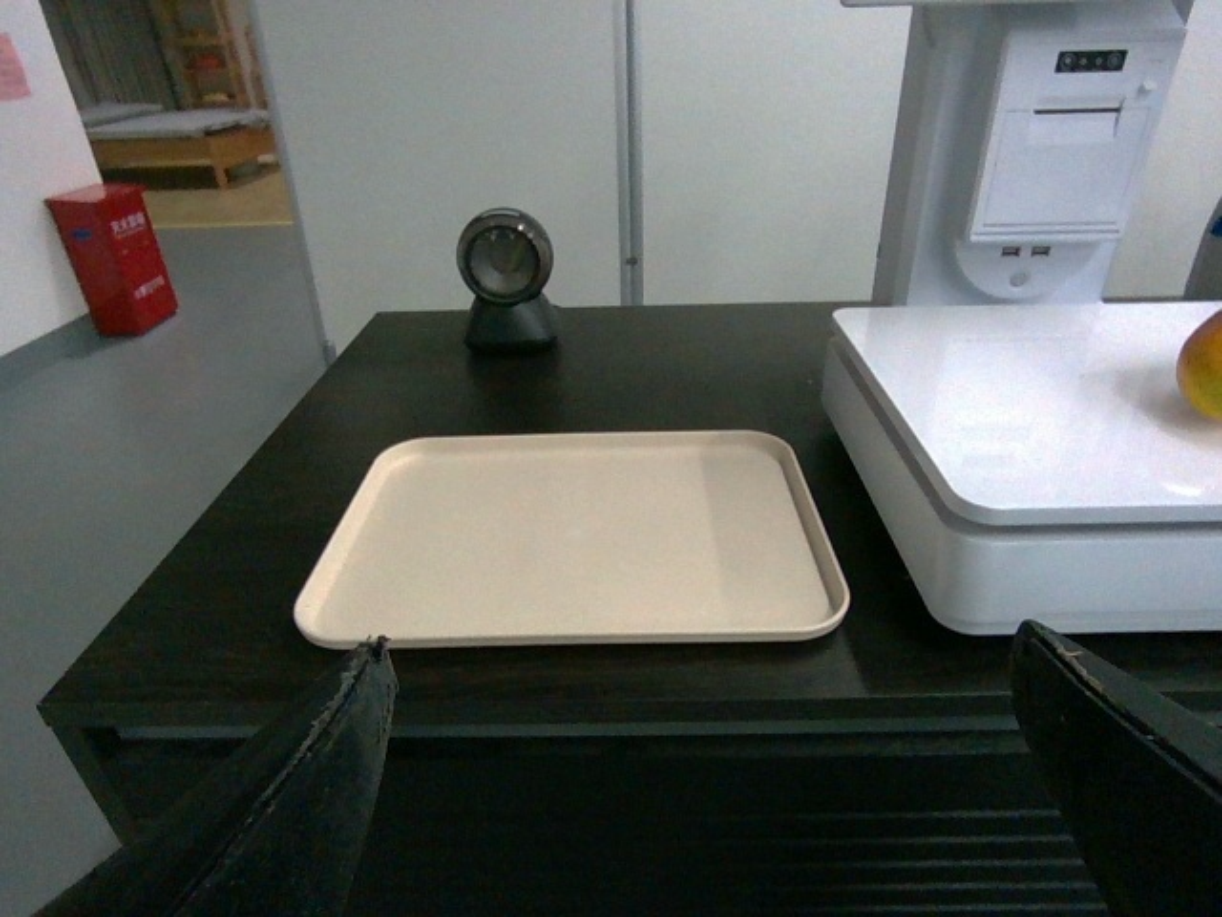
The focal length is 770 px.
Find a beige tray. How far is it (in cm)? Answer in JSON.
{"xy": [569, 535], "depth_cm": 48.7}
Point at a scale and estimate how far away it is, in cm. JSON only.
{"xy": [995, 262], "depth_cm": 62.6}
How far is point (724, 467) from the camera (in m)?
0.551
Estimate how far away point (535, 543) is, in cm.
48.2
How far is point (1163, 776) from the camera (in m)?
0.074
